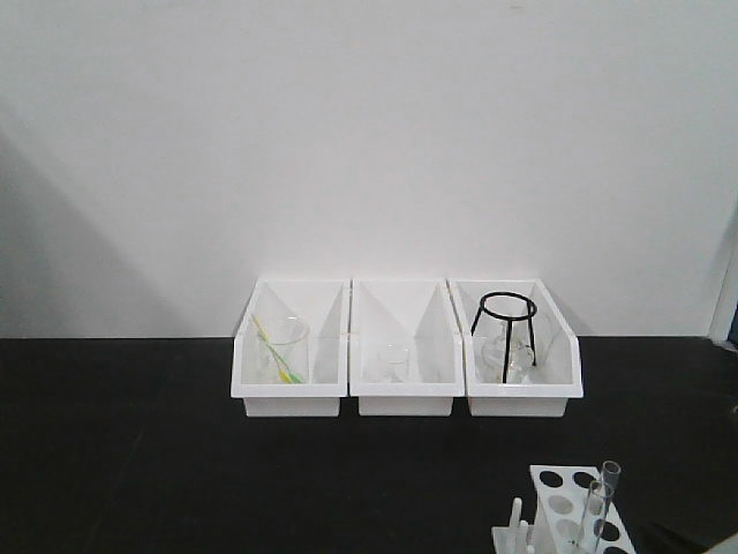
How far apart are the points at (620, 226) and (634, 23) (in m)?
0.302
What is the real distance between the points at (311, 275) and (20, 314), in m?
0.501
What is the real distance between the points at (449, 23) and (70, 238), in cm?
67.2
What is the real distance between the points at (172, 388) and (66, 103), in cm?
44.6
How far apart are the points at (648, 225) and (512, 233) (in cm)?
22.1
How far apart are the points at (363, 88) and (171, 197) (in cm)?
34.2
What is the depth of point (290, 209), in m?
0.894
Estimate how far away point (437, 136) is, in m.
0.849
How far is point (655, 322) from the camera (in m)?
0.983
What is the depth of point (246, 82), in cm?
81.5
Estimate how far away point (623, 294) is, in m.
0.966
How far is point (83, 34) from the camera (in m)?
0.790
